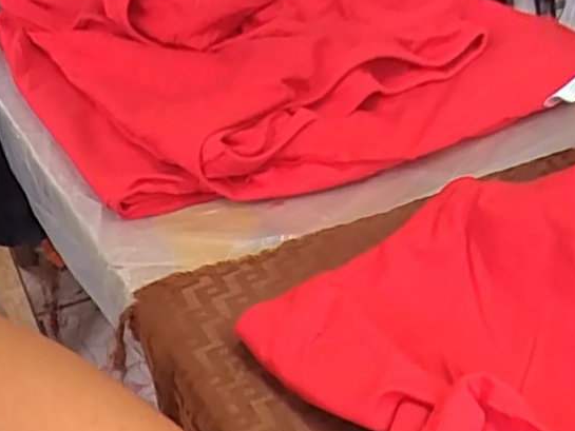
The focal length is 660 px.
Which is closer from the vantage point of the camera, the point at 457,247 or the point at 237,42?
the point at 457,247

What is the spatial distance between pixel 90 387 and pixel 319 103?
13.75 inches

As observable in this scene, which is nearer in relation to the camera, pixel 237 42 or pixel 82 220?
pixel 82 220

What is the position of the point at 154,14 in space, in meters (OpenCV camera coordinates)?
(-0.123, -0.183, 0.619)

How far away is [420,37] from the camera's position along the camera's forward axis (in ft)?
1.879

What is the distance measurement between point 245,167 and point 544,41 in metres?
0.292

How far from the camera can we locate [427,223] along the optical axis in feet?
1.341

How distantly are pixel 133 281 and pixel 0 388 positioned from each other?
185 millimetres

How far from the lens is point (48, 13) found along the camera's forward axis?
0.670 m

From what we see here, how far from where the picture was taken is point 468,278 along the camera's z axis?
0.386 meters

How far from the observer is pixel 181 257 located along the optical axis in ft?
1.356

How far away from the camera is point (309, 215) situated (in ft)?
1.479

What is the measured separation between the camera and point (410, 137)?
496 millimetres

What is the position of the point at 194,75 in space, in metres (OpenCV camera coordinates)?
(-0.080, -0.119, 0.576)

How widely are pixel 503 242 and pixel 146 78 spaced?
0.356m

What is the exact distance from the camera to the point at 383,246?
40.8 cm

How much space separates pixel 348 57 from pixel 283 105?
70mm

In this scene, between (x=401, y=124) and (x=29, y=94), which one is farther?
(x=29, y=94)

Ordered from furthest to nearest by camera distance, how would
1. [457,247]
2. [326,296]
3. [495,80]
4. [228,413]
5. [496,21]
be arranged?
[496,21]
[495,80]
[457,247]
[326,296]
[228,413]

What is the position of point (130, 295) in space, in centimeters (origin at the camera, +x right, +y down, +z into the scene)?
(-9.4, 4.8, 38.8)

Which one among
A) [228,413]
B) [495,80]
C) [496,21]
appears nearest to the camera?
[228,413]

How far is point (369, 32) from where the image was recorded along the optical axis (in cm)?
56.7

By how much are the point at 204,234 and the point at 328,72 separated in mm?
175
